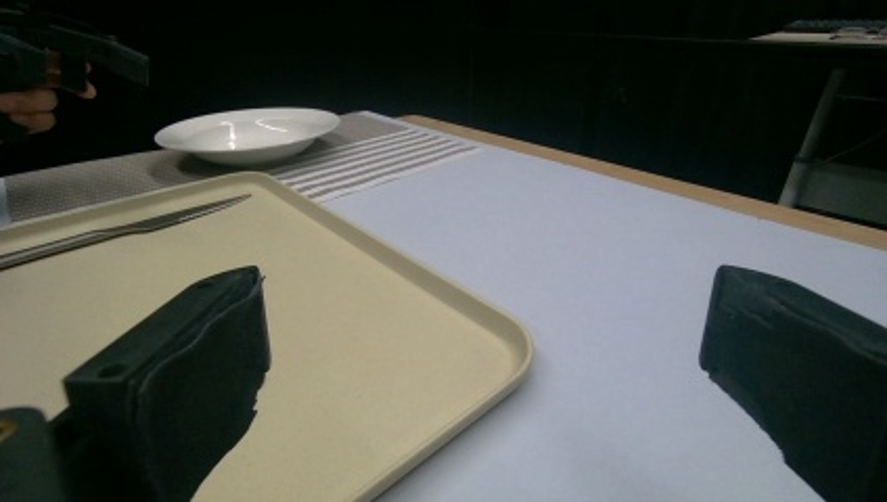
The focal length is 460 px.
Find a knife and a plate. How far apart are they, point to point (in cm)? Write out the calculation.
Knife: at (91, 237), depth ≈ 36.3 cm
Plate: at (256, 124), depth ≈ 62.0 cm
Gap across the image ≈ 16.6 cm
Depth gap = 62.0 - 36.3 = 25.7 cm
Distance = √(gap across the image² + depth gap²) = √(16.6² + 25.7²) = 30.6 cm
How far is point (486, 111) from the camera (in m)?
1.627
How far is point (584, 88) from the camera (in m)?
1.488
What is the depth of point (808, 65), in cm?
91.1
